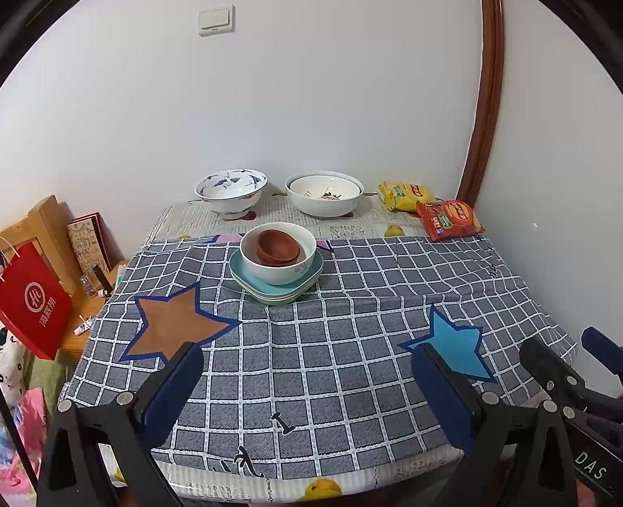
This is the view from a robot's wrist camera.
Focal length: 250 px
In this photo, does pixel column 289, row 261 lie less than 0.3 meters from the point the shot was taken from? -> No.
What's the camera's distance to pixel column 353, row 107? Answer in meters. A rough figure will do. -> 0.60 meters.
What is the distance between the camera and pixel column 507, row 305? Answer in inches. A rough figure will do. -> 16 inches.
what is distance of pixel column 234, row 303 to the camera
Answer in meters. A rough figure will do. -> 0.36 meters.
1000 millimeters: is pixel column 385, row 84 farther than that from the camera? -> No.
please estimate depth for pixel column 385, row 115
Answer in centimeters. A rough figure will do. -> 62 centimeters.
